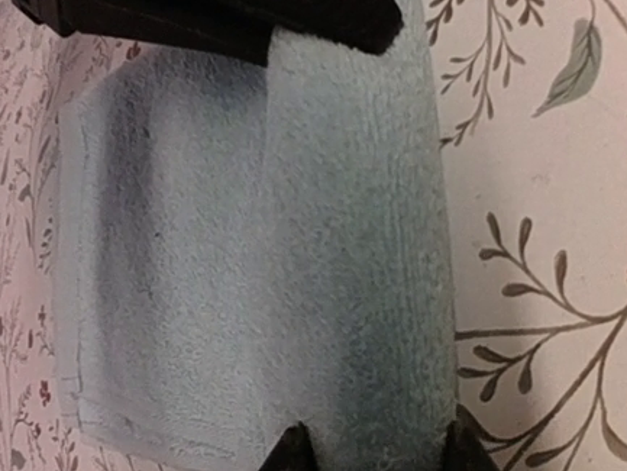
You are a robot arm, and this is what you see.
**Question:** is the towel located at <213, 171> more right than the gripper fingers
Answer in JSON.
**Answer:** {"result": false}

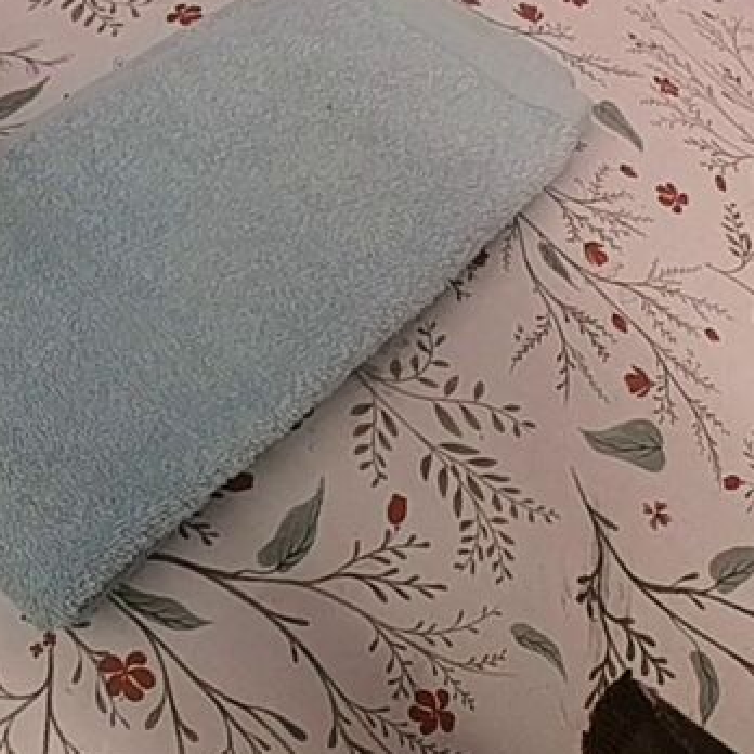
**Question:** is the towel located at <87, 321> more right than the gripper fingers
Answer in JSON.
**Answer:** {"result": false}

